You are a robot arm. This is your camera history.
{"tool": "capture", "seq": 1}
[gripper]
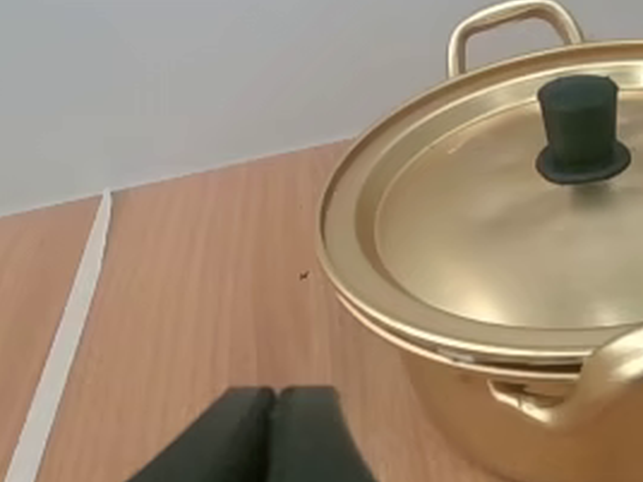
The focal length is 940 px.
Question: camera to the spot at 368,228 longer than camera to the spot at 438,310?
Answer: Yes

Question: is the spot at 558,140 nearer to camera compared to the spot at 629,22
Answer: Yes

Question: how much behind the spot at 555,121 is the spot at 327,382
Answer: 8.0 centimeters

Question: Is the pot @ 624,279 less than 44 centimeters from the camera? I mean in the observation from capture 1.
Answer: Yes

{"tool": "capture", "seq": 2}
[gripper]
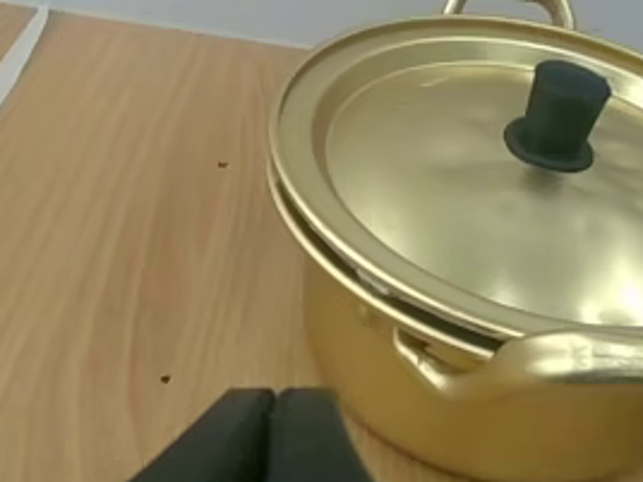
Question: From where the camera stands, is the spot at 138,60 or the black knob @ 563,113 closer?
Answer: The black knob @ 563,113

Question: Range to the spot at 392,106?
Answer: 30.1 centimeters

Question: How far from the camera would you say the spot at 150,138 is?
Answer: 41.1 centimeters

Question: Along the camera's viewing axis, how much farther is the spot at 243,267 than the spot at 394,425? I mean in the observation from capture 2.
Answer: 7.4 centimeters

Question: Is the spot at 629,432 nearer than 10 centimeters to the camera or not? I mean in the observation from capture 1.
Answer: No

